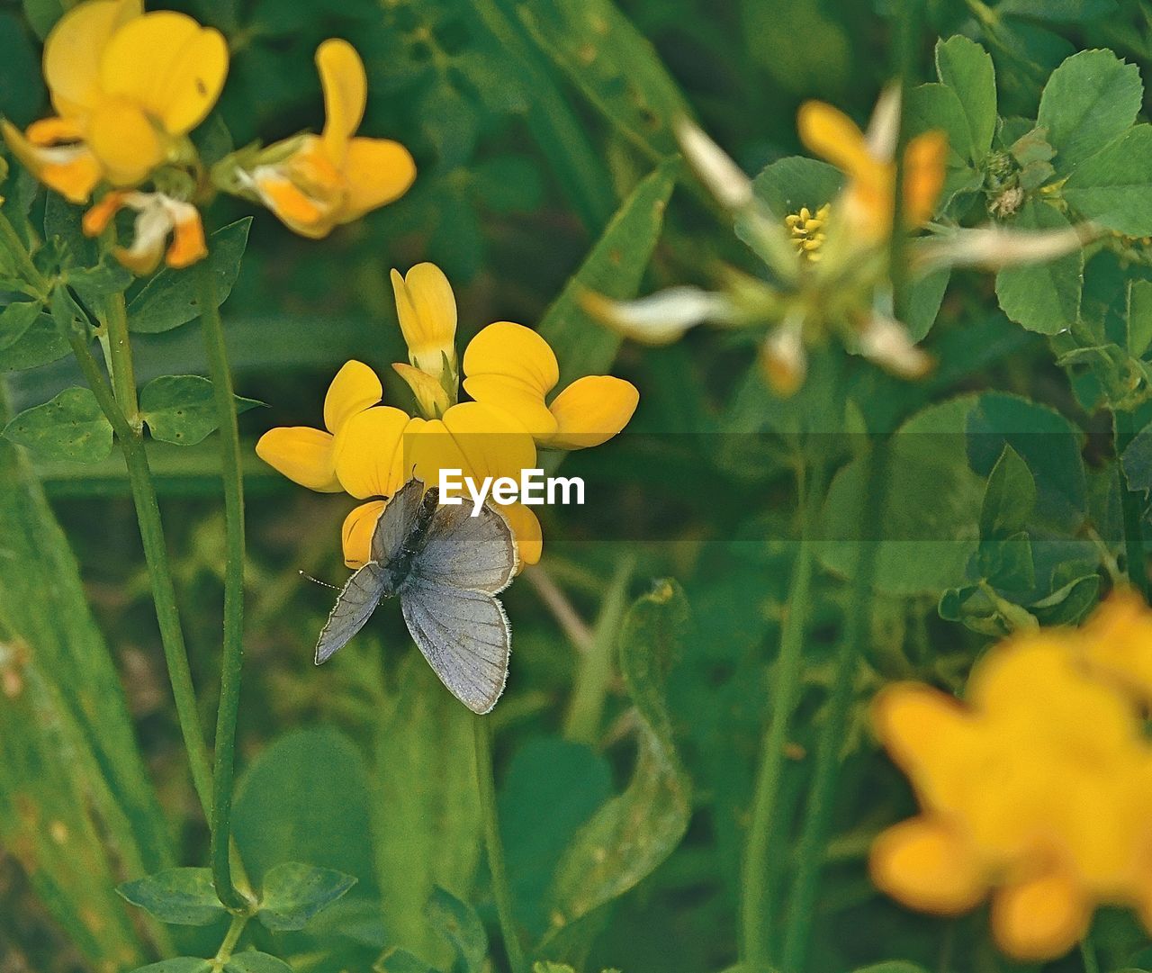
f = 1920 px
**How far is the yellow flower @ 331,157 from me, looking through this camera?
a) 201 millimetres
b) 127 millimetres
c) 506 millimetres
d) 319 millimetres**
b) 127 millimetres

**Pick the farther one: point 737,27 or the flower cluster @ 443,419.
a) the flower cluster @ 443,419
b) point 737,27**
b) point 737,27

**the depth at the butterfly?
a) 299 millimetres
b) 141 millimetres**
b) 141 millimetres

